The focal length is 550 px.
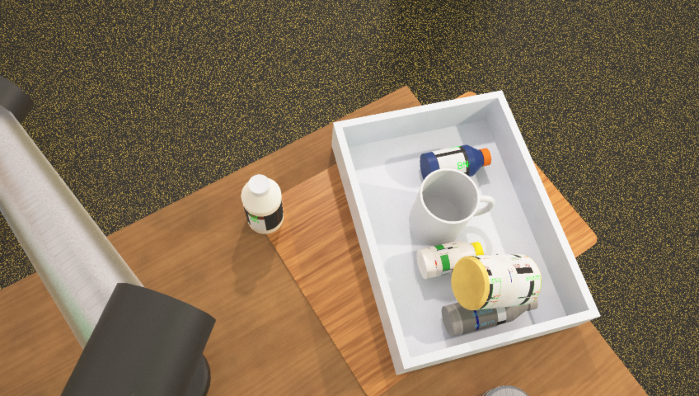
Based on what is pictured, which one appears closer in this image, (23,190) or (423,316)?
(23,190)

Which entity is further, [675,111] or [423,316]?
[675,111]

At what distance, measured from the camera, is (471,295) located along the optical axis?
2.446 ft

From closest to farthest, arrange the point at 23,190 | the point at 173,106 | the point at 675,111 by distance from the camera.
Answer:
the point at 23,190 → the point at 173,106 → the point at 675,111

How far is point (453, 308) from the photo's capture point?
2.681 feet

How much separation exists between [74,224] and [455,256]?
0.549 metres

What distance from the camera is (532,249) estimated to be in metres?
0.909

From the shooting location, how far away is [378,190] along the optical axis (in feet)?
3.064

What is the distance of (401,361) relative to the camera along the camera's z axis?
0.760 metres

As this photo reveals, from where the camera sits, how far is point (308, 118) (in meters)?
2.005

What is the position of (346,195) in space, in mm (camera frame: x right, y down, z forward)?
(-5, -3, 922)

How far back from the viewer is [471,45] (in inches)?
86.25

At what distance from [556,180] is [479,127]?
109.8 cm

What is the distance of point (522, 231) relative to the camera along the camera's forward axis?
92.1 centimetres

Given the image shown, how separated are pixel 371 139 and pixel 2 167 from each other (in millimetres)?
570

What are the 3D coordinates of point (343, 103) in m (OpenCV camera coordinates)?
(-0.023, -0.351, 2.041)

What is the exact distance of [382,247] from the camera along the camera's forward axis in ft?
2.930

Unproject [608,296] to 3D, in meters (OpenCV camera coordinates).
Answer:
(0.854, 0.324, 1.806)

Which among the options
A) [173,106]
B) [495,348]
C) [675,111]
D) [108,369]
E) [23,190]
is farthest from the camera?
[675,111]

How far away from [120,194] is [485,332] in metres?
1.408

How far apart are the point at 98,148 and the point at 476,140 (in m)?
1.432

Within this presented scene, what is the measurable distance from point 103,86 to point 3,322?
54.48 inches

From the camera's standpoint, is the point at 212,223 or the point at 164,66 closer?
the point at 212,223
